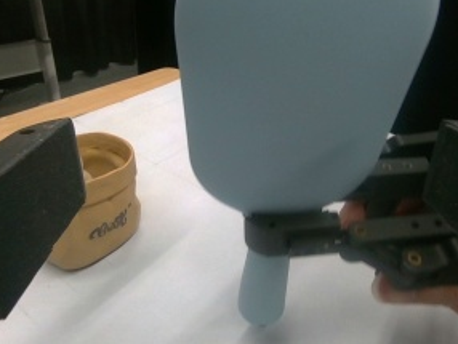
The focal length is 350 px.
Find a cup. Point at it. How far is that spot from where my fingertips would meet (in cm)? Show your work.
Where the fingertips would meet: pixel (252, 137), depth ≈ 10.8 cm
Cup: pixel (96, 199), depth ≈ 24.3 cm
Forward = object depth - fingertip depth = 24.3 - 10.8 = 13.5 cm
Right of the fingertips ≈ -10.3 cm
Down from the fingertips ≈ 3.7 cm
Total distance = √(forward² + right² + down²) = √(13.5² + (-10.3)² + 3.7²) = 17.4 cm
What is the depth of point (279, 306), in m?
0.204
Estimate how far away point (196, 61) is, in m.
0.110
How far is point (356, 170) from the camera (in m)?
0.130
